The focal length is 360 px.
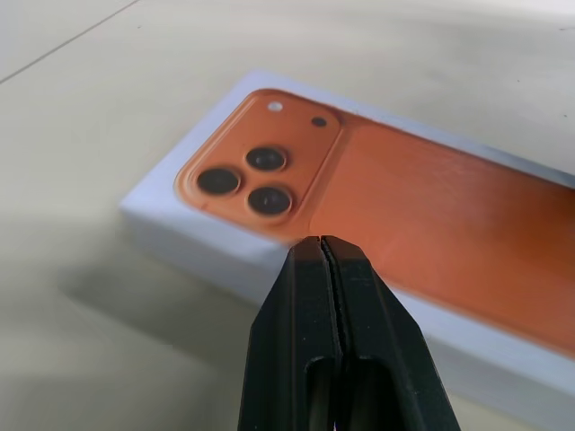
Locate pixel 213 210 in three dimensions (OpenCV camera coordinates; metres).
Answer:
(-0.023, -0.002, 0.109)

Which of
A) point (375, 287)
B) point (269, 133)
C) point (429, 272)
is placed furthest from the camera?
point (269, 133)

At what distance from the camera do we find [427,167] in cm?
13.0

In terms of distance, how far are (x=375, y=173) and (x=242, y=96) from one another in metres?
0.064

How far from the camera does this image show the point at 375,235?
10.8 cm

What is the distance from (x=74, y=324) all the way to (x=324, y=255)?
8.4cm

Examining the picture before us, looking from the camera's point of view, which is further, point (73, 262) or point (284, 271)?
point (73, 262)

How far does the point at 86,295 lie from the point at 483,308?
4.71 inches

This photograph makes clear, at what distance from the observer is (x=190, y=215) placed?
10.8cm

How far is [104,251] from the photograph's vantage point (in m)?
0.124

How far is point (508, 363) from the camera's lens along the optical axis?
0.283 ft

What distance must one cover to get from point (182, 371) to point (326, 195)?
0.069 m

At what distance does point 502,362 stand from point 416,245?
37 millimetres

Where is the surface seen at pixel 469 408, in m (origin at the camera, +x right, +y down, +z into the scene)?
(0.051, 0.054, 0.099)

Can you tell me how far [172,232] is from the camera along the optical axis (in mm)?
108

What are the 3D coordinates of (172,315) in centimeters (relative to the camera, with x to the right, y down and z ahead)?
(-3.7, 3.1, 11.2)

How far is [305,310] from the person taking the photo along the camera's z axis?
63mm

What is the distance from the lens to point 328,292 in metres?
0.067

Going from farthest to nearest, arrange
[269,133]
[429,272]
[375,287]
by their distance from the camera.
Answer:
[269,133]
[429,272]
[375,287]

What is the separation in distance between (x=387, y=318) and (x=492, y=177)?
0.307ft

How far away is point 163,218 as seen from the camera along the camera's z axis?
4.24 inches

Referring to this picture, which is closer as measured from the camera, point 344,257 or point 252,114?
point 344,257
